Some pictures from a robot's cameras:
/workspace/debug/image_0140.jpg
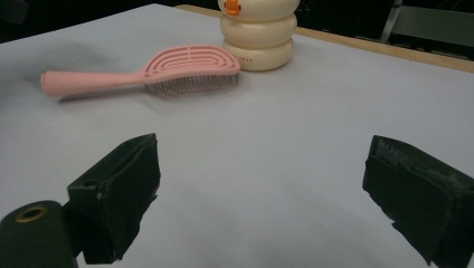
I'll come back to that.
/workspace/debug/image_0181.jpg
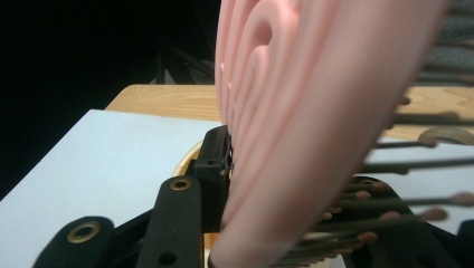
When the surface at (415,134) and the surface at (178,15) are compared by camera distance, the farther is the surface at (178,15).
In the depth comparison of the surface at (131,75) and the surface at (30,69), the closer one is the surface at (30,69).
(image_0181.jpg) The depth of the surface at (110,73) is 114.7 centimeters.
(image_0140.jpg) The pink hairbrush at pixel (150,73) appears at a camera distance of 28.2 centimeters.
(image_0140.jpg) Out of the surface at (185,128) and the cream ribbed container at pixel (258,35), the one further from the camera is the cream ribbed container at pixel (258,35).
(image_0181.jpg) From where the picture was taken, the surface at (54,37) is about 91.3 centimeters away.
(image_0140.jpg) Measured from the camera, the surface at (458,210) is 5.8 centimeters away.
